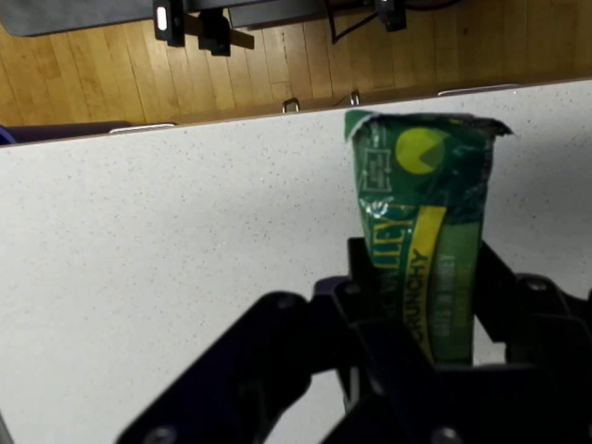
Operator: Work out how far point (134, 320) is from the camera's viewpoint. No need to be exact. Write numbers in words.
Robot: Fifty-eight centimetres.
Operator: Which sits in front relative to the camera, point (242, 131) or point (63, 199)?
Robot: Point (242, 131).
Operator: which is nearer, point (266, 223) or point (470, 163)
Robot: Point (470, 163).
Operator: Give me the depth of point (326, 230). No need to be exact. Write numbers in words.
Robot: Forty-nine centimetres.
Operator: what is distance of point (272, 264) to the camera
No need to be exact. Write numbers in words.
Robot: Fifty-two centimetres.
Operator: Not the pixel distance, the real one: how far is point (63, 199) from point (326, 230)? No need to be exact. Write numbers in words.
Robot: Thirty centimetres.
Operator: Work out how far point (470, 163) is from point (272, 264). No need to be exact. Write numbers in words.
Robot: Forty centimetres.
